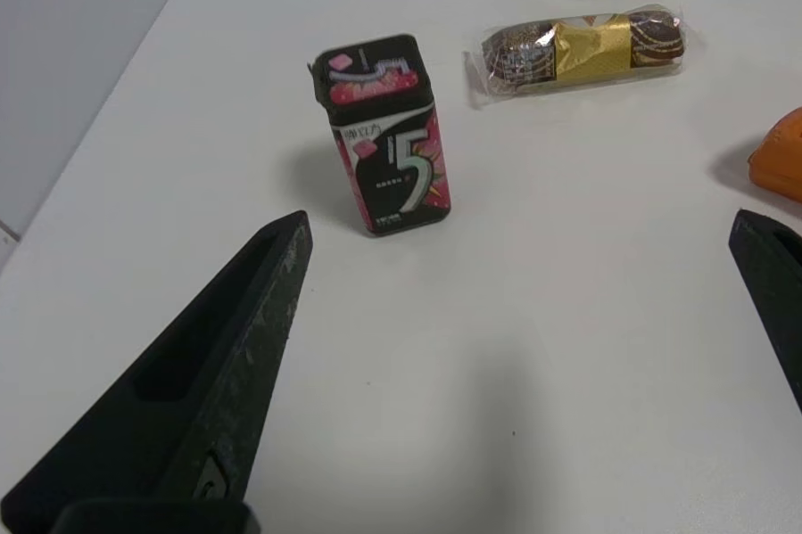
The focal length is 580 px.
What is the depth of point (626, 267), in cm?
25.4
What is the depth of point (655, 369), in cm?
22.3
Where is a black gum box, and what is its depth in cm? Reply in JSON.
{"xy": [370, 75], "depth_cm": 22.2}
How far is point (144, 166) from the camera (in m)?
0.32
